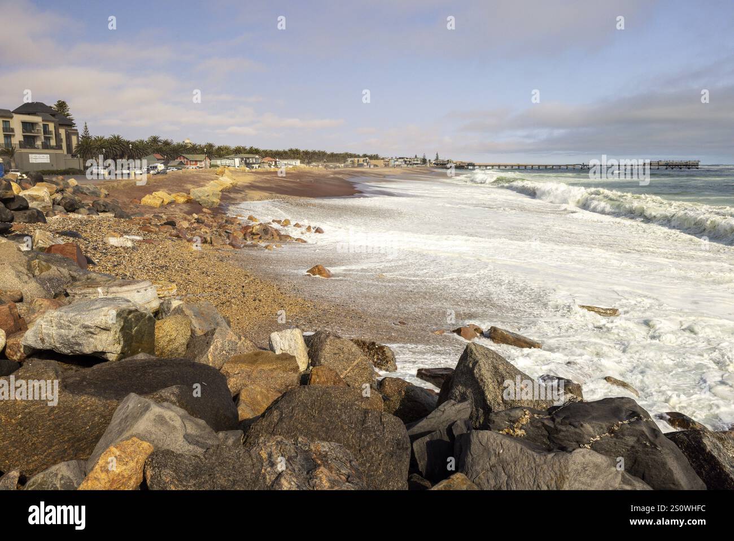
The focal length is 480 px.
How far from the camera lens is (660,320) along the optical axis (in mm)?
9414

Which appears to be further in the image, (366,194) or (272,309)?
(366,194)

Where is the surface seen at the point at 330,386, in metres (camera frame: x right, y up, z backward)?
(-0.37, -1.17, -4.81)

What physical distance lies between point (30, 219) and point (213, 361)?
11885 millimetres

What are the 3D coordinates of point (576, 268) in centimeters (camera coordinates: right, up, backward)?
(627, 7, -1430)

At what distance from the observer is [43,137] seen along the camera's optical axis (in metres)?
66.6

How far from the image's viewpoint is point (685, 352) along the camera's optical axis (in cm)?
807

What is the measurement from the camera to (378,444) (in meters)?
4.20

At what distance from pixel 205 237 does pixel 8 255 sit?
9827mm

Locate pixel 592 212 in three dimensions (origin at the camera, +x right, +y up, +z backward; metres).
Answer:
(15.60, 3.98, -32.97)

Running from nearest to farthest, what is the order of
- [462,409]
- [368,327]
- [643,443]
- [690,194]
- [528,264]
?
[643,443] < [462,409] < [368,327] < [528,264] < [690,194]

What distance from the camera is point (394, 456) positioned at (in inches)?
162

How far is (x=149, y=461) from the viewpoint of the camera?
3453 millimetres

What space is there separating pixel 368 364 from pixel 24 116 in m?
75.2

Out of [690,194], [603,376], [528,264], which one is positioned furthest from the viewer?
[690,194]

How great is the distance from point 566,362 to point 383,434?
15.2 feet

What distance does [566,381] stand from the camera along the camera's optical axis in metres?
6.79

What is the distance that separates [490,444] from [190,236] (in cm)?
1625

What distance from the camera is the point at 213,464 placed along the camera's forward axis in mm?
3553

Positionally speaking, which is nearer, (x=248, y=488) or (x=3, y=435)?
(x=248, y=488)

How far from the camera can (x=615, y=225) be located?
25.4 m

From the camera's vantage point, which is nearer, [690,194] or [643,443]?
[643,443]

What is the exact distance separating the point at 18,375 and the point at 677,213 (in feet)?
97.5
